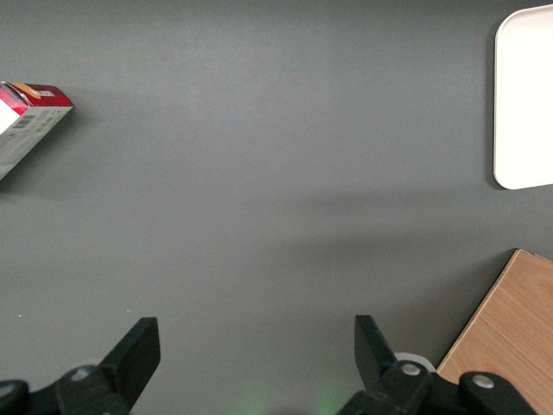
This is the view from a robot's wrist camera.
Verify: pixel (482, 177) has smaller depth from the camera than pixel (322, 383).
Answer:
Yes
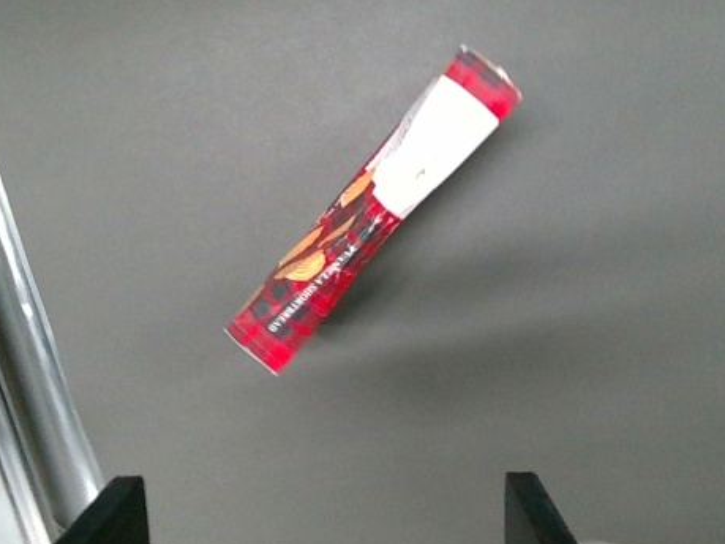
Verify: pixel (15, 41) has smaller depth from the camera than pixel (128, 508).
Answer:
No
